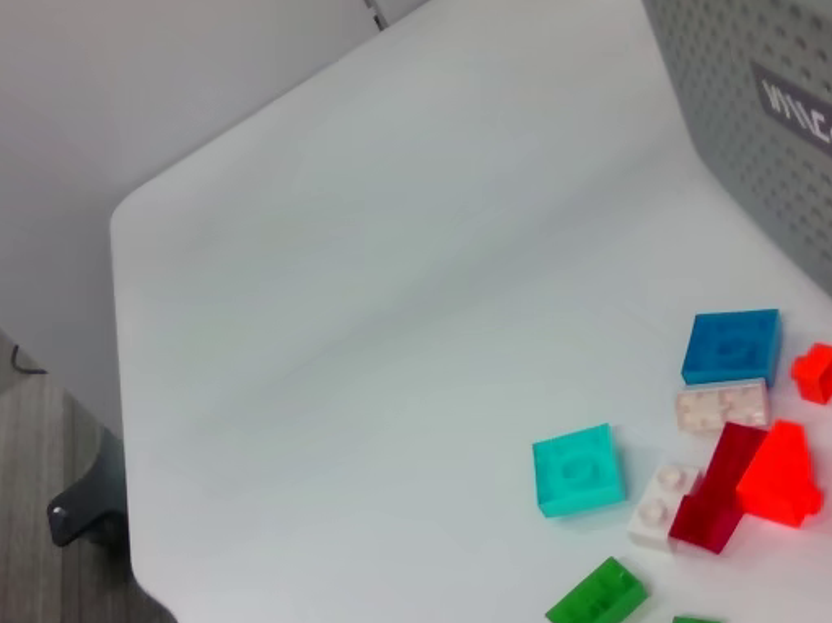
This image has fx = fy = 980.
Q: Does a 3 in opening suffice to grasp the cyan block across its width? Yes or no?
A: yes
